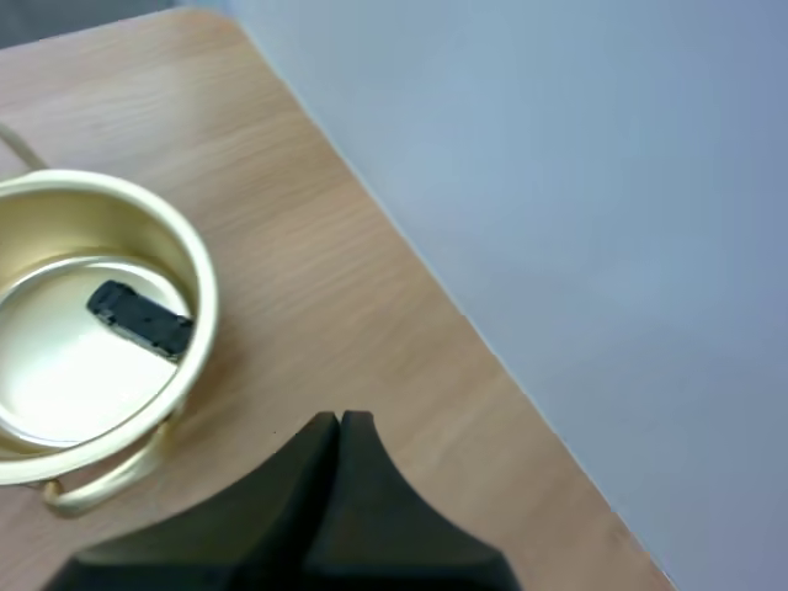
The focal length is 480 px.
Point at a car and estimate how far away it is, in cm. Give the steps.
Pixel: (139, 318)
Edge pixels: (129, 340), (150, 299)
Size in the image = √((150 - 129)² + (340 - 299)²) = 46 px
Actual size ≈ 2.8 cm
Distance = focal length · actual size / size in the image = 480 · 2.8 / 46 = 29.2 cm
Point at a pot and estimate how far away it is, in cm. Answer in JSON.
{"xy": [88, 323], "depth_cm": 29.8}
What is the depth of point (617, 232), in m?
0.207
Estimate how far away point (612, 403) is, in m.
0.274
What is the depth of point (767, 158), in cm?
14.5
